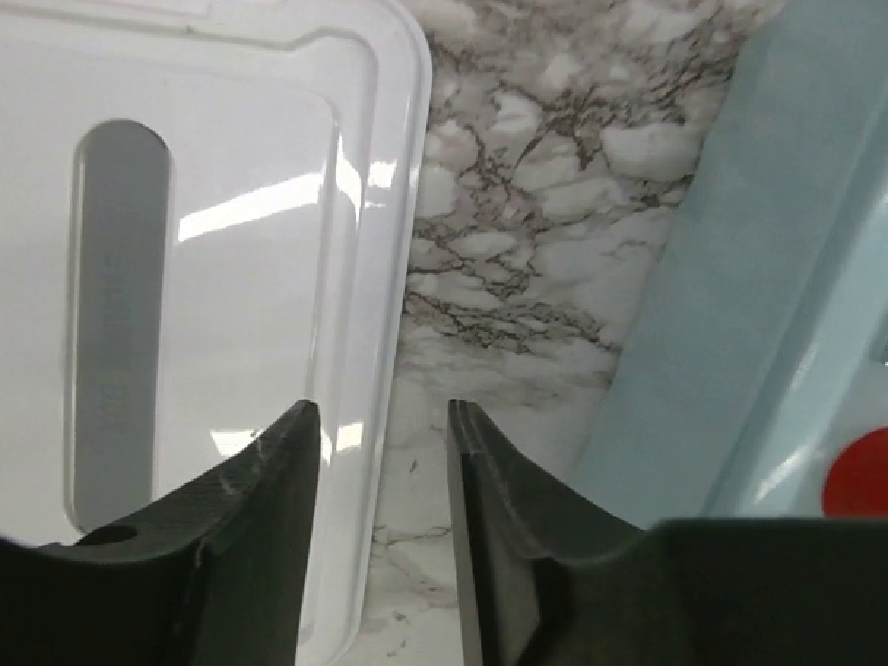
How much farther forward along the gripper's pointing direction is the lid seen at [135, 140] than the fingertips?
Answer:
About 0.136 metres, forward only.
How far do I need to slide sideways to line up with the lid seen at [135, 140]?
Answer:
From here, 0.102 metres to the left.
